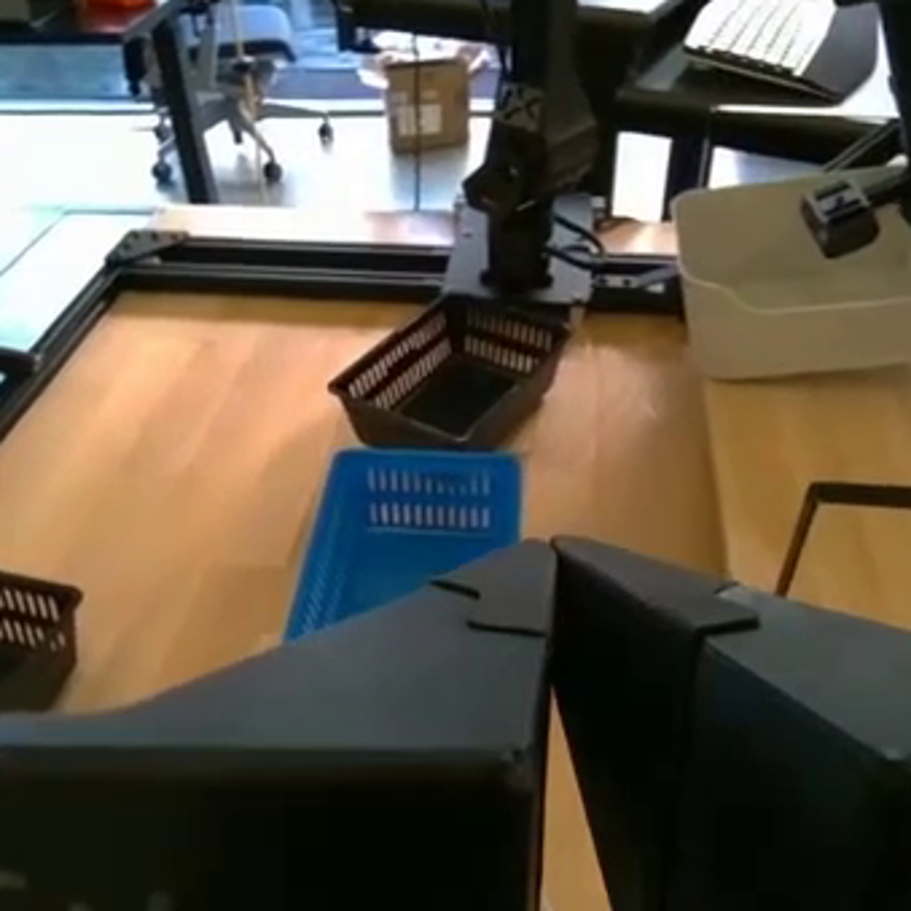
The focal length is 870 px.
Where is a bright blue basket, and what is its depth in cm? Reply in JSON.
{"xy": [417, 506], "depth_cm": 56.8}
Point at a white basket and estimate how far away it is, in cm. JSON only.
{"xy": [794, 313], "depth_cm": 59.7}
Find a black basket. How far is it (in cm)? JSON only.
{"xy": [447, 385], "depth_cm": 71.6}
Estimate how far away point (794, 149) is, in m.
1.066
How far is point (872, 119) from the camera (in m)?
1.017
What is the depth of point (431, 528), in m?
0.573
